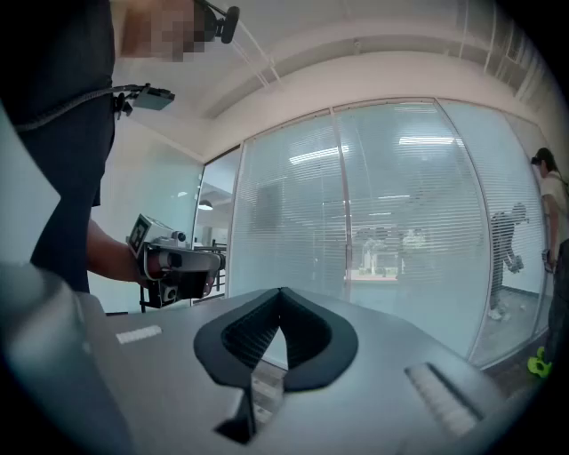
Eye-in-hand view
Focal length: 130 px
Does the spot at 171,202 appear closer to the camera than the spot at 332,219 in this picture? Return a boolean. -> False
Say the depth of the spot at 337,120. Use a full sentence. -> Judging by eye, the spot at 337,120 is 0.99 m from the camera.
Can you see whether the spot at 226,110 or the spot at 192,223 is farther from the camera? Use a full sentence. -> Of the spot at 226,110 and the spot at 192,223, the more distant from the viewpoint is the spot at 226,110.
I wonder if the spot at 179,223 is further away from the camera than the spot at 264,235. Return a boolean. -> True
Estimate the distance that separates the spot at 264,235 and the spot at 337,120. Use a full sentence. -> The spot at 264,235 and the spot at 337,120 sit about 1.23 m from each other.
